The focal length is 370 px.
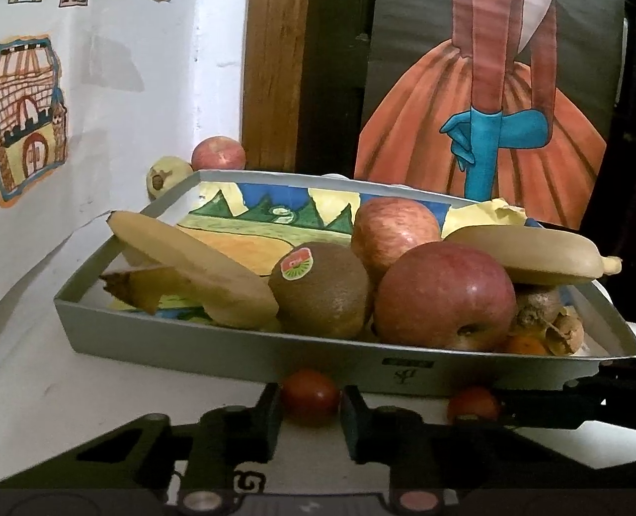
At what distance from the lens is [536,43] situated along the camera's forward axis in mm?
565

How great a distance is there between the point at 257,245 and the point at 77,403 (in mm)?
190

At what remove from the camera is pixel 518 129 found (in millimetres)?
661

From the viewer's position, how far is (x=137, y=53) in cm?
28.6

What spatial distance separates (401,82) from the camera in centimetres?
63.3

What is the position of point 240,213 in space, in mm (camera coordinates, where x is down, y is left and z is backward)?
(-45, 76, -359)

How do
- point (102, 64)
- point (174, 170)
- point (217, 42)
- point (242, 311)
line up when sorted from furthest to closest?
point (217, 42)
point (174, 170)
point (102, 64)
point (242, 311)

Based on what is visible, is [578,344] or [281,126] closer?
[578,344]

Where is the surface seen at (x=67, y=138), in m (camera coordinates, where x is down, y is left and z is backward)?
(-0.093, 0.177, -0.210)

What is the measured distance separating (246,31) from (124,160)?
0.248 metres

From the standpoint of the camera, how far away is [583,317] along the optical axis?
0.745 feet

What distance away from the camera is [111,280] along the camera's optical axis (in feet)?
0.304

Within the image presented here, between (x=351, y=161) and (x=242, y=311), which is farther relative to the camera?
(x=351, y=161)

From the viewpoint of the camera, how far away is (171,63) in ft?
1.189

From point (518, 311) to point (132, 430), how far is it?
20.4 centimetres

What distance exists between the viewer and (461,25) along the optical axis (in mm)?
568

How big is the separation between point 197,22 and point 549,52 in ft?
2.200

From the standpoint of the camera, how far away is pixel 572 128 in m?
0.645

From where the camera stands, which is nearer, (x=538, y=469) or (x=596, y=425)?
(x=538, y=469)

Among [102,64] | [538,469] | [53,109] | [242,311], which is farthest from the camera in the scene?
[102,64]

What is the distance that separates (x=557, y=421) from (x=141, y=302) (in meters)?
0.175

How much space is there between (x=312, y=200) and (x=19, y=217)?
27.6 centimetres

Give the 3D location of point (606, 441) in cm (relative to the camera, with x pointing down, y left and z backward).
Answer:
(9.8, -16.8, -14.3)
